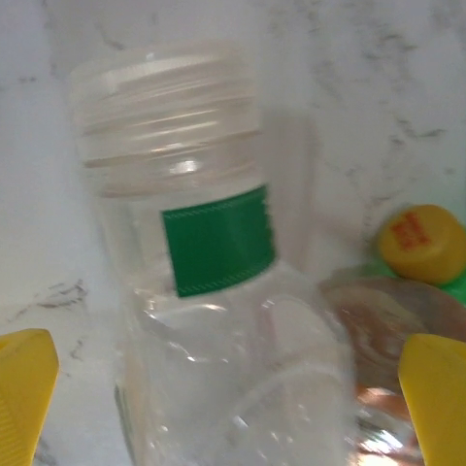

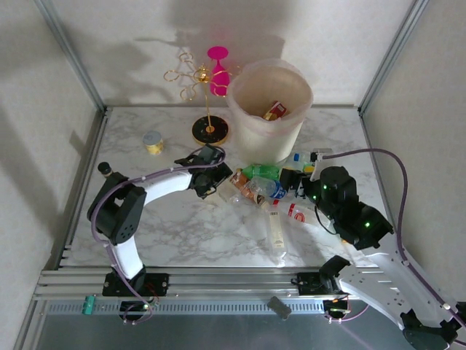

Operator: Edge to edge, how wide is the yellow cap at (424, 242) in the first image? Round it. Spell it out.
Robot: Three centimetres
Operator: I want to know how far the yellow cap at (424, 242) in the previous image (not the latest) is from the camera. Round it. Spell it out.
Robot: Fourteen centimetres
